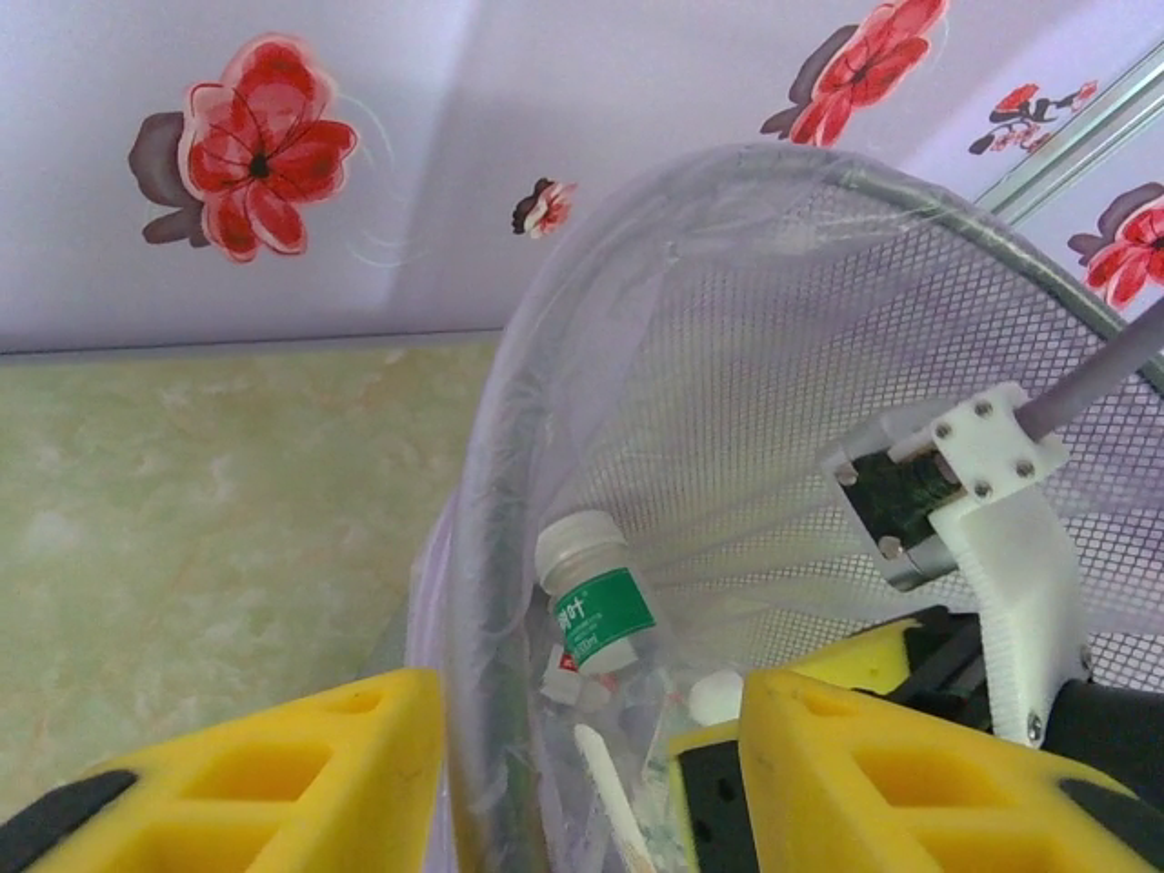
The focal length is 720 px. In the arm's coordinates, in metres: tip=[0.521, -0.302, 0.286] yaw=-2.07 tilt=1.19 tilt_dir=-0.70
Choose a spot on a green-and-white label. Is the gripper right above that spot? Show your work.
Green-and-white label: at (604, 610)
Spot straight below the gripper: (292, 850)
Gap right in the image: about 0.098 m
Gap up in the image: about 0.092 m
Image right, in the arm's axes = (cos(yaw), sin(yaw)) = (cos(-2.07), sin(-2.07)) = (-0.479, -0.878)
Image up, in the arm's axes = (-sin(yaw), cos(yaw)) = (0.878, -0.479)
Move = gap right * image right + gap up * image up = 0.098 * (-0.479, -0.878) + 0.092 * (0.878, -0.479) = (0.034, -0.130) m
Target = tip + move = (0.521, -0.302) + (0.034, -0.130) = (0.555, -0.432) m
Distance to move = sqrt(0.034^2 + (-0.130)^2) = 0.134 m
Lined up (within 0.02 m)? 0.134 >= 0.02, so no
